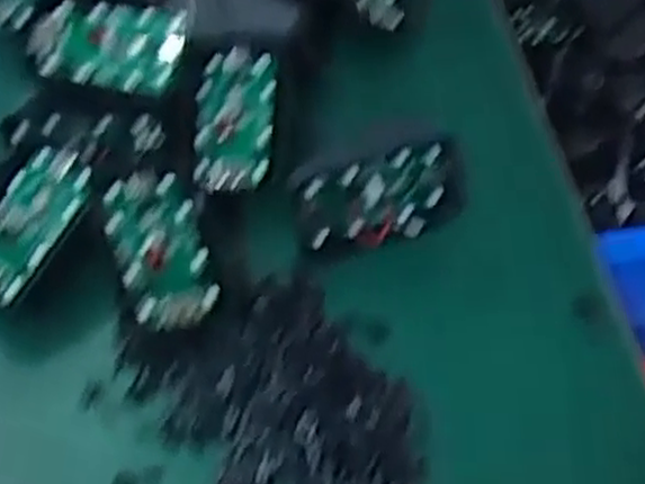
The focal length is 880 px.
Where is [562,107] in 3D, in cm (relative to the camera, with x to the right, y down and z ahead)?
(17.8, -10.0, 66.2)

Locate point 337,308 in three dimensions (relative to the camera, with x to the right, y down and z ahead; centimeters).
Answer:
(0.6, 2.7, 34.9)

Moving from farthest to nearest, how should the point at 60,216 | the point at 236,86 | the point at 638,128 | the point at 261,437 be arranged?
the point at 638,128, the point at 236,86, the point at 60,216, the point at 261,437

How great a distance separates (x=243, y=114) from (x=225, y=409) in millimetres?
130

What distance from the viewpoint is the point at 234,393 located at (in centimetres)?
32.0

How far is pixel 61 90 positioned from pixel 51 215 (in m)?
0.062

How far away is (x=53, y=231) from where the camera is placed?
341 millimetres

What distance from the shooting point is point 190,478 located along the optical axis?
30.8 cm

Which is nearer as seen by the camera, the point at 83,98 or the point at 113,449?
the point at 113,449

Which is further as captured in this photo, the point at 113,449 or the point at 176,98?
the point at 176,98

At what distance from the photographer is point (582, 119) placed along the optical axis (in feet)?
2.173

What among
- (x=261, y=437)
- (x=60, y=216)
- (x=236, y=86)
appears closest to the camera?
(x=261, y=437)

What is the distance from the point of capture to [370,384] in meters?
0.323

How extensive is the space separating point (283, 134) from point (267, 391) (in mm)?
114

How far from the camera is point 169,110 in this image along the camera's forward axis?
370 millimetres

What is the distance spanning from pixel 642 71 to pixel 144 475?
1.776ft

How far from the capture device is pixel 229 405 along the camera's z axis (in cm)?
31.9

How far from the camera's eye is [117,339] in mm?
339

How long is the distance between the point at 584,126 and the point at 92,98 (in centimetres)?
41.1

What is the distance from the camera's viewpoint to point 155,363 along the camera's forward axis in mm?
332

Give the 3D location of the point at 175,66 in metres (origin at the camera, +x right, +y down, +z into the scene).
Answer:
(-0.062, -0.074, 0.371)

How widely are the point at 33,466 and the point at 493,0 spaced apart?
0.302m

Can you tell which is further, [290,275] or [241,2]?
[241,2]
